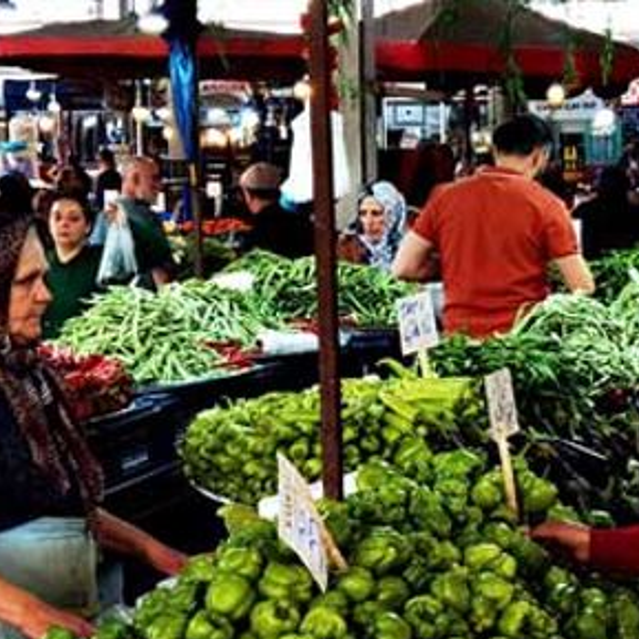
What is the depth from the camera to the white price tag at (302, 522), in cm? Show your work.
Edge pixels: (276, 454), (321, 590)
Physical span parallel to the image plane ~ 23.1 cm
Apparent span = sqrt((321 - 276)**2 + (590 - 454)**2) = 143 px
Focal length ~ 1600 px
Distance from the camera = focal length * physical span / apparent span = 1600 * 23.1 / 143 = 258.5 cm
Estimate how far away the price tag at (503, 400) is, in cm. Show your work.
Edge pixels: (496, 370), (506, 439)
Physical span parallel to the image plane ~ 15.2 cm
Apparent span = sqrt((506 - 496)**2 + (439 - 370)**2) = 70 px
Distance from the camera = focal length * physical span / apparent span = 1600 * 15.2 / 70 = 347.4 cm
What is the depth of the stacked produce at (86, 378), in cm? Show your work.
Edge pixels: (42, 348), (128, 403)
Physical span parallel to the image plane ~ 35.7 cm
Apparent span = sqrt((128 - 42)**2 + (403 - 348)**2) = 102 px
Distance from the camera = focal length * physical span / apparent span = 1600 * 35.7 / 102 = 560.0 cm
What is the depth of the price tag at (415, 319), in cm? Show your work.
Edge pixels: (411, 294), (421, 352)
Physical span parallel to the image plane ~ 17.0 cm
Apparent span = sqrt((421 - 411)**2 + (352 - 294)**2) = 59 px
Distance from the camera = focal length * physical span / apparent span = 1600 * 17.0 / 59 = 461.0 cm
